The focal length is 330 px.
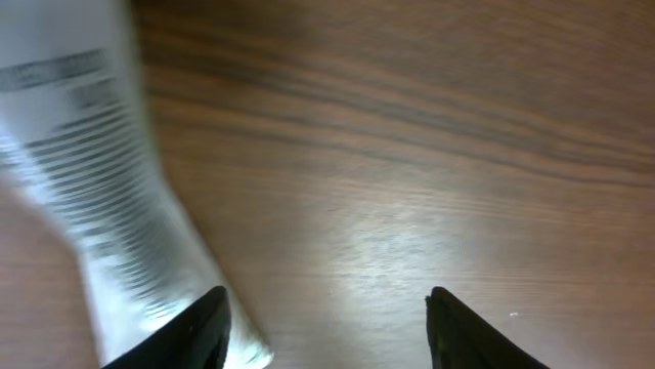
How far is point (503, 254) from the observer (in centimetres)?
19.7

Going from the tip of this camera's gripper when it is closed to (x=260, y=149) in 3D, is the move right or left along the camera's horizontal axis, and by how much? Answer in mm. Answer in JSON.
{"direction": "left", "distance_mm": 26}

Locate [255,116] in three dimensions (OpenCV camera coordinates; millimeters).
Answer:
(-27, -26, 131)

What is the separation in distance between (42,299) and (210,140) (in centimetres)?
10.3

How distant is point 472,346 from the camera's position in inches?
2.54

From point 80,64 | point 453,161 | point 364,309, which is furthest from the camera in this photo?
point 364,309

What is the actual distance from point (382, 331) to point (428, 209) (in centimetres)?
8.4

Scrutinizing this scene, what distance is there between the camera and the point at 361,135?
0.473ft

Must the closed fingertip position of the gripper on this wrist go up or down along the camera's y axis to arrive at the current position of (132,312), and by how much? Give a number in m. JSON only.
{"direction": "down", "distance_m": 0.023}

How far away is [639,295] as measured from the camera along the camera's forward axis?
0.249 metres

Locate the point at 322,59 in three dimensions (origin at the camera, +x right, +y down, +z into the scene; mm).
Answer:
(-1, -47, 127)

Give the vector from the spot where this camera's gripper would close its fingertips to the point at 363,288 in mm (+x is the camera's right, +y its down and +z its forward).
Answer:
(22, 23, 88)

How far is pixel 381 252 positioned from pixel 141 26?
0.142m

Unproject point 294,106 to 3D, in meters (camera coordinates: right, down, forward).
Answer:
(-0.012, -0.031, 0.132)

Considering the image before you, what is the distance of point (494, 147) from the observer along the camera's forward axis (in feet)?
0.533

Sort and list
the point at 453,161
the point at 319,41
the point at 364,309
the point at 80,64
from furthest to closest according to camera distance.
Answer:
the point at 364,309 → the point at 453,161 → the point at 319,41 → the point at 80,64

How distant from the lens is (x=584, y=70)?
0.509ft

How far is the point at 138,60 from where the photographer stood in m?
0.114

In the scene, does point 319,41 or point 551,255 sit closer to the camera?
point 319,41

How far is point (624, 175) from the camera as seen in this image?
0.629ft

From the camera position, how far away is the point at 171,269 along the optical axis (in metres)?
0.140

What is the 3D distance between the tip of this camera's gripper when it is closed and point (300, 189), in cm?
6.4

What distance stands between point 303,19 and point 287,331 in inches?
6.10

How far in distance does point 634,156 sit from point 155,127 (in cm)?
24.7

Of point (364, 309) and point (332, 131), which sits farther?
point (364, 309)

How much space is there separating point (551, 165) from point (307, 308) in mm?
151
